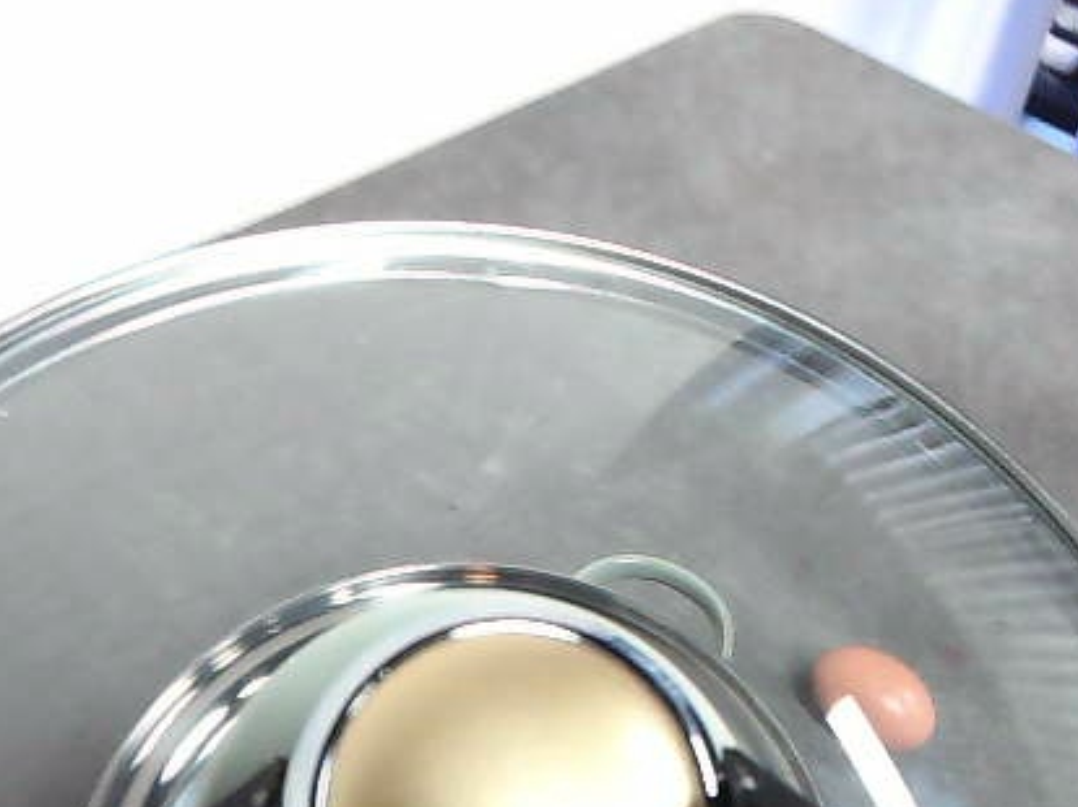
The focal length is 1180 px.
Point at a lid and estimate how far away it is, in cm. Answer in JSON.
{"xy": [240, 423], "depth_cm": 68.6}
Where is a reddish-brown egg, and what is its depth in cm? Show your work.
Location: (870, 675)
Endpoints: (818, 658), (934, 728)
Size in pixels = √((934 - 818)² + (728 - 658)²) = 135 px
True size ≈ 6.4 cm
Distance = focal length × true size / size in pixels = 1180 × 6.4 / 135 = 55.9 cm
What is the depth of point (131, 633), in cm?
58.9
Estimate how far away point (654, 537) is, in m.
0.643
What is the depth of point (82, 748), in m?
0.546
